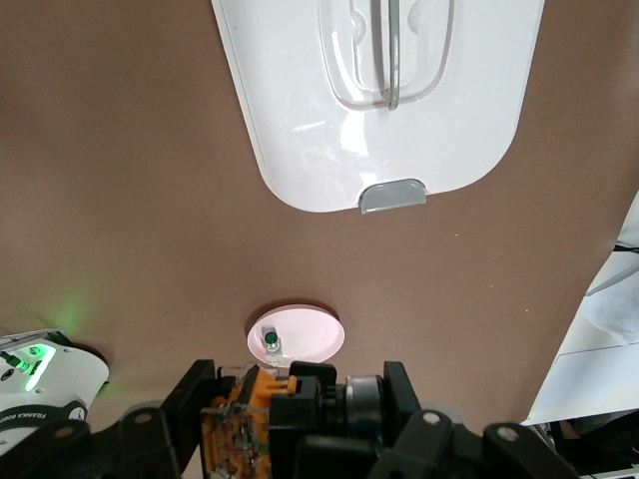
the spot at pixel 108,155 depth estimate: 48 centimetres.
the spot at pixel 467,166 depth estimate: 36 centimetres.
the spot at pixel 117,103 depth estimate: 44 centimetres.
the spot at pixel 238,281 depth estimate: 64 centimetres.
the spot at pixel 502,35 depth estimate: 29 centimetres.
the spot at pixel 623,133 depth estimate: 53 centimetres.
